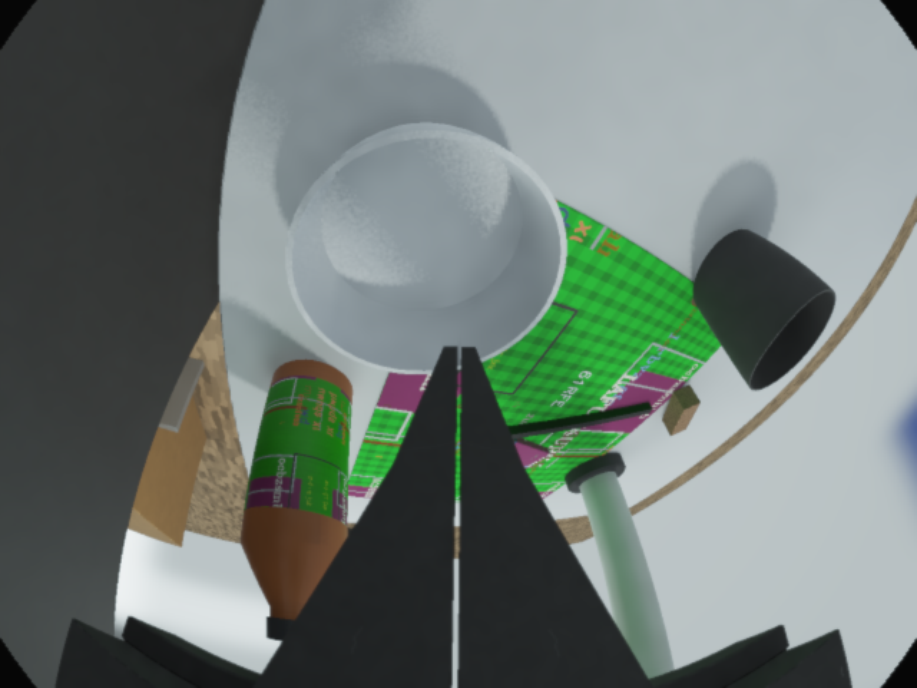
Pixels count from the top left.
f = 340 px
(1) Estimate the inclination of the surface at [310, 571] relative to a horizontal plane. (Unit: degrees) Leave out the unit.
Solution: 61
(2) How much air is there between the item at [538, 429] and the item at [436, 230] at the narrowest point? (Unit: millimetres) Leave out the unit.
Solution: 145
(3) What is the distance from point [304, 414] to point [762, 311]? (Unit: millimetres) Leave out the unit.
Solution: 291
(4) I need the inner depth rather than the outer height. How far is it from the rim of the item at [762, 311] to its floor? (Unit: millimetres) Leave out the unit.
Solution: 82
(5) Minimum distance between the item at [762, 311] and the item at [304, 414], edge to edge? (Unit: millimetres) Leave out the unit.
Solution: 268
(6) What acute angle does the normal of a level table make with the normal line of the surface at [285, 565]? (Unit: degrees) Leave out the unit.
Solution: 61
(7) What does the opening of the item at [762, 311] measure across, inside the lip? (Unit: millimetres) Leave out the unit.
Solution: 94
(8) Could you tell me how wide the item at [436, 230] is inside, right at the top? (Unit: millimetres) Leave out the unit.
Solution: 109
